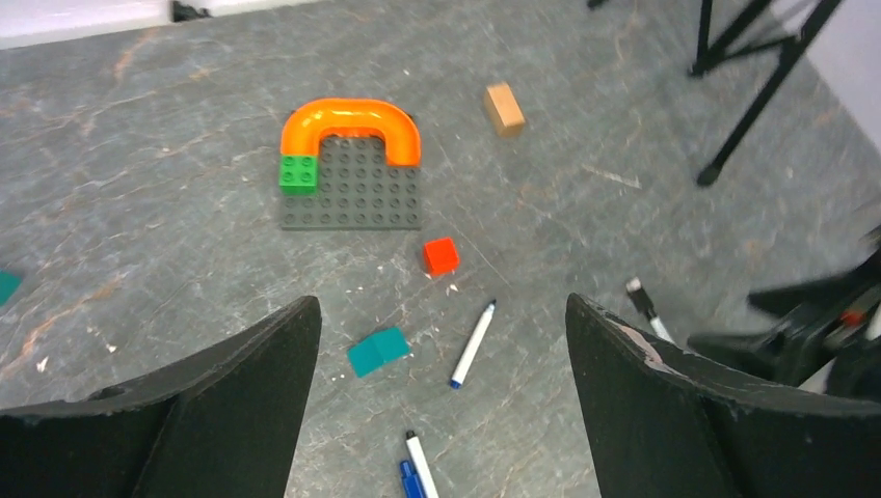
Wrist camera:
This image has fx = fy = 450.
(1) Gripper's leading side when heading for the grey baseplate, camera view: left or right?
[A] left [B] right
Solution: [A]
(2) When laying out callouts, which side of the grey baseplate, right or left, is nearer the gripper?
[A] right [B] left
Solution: [A]
